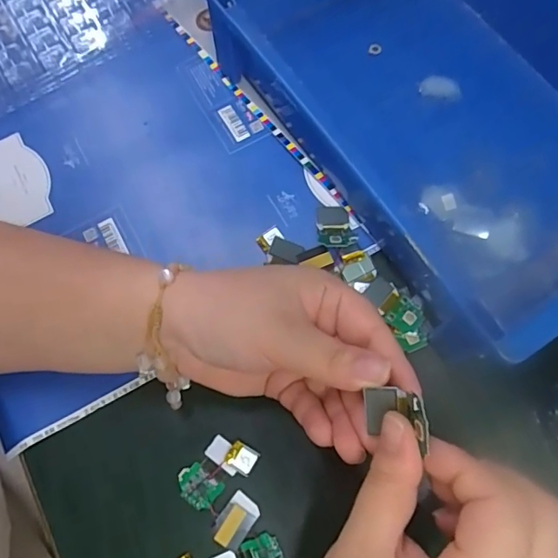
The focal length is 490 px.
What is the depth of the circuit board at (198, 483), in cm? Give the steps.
Edges: (178, 472), (212, 507)
Actual size: about 2.8 cm
Apparent size = sqrt((212 - 178)^2 + (507 - 472)^2) = 49 px
Depth = focal length * actual size / apparent size = 490 * 2.8 / 49 = 28.0 cm
